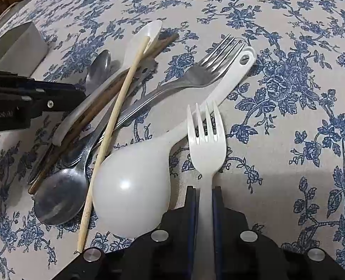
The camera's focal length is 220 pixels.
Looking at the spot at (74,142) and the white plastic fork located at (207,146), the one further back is the spot at (74,142).
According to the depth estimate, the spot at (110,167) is 13.1 centimetres from the camera.
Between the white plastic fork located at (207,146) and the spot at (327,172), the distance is 8.5 centimetres.
